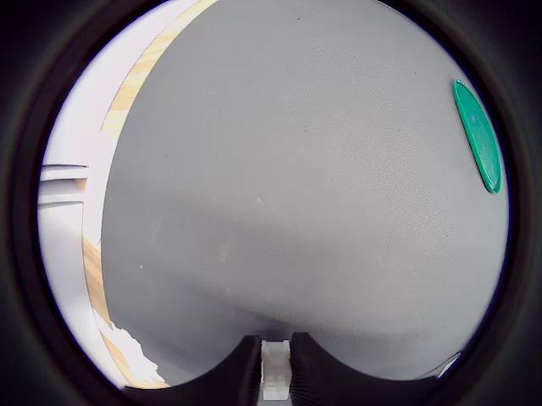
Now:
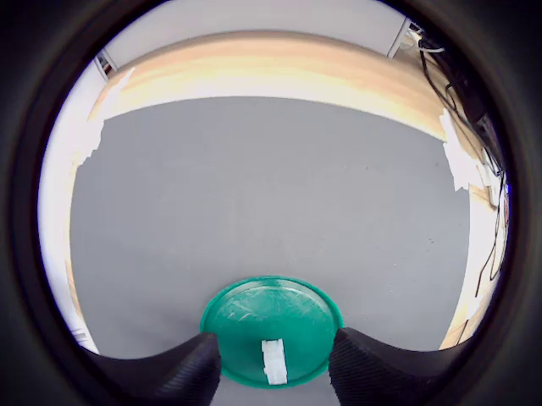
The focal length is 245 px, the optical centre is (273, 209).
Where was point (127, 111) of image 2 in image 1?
out of view
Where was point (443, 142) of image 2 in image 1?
out of view
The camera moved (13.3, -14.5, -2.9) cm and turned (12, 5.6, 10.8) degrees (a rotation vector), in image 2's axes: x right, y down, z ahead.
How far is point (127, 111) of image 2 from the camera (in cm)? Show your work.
Match in image 1: out of view, so can't triangulate
Depth ≈ 14.8 cm
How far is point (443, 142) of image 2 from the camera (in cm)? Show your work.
Match in image 1: out of view, so can't triangulate
Depth ≈ 14.1 cm
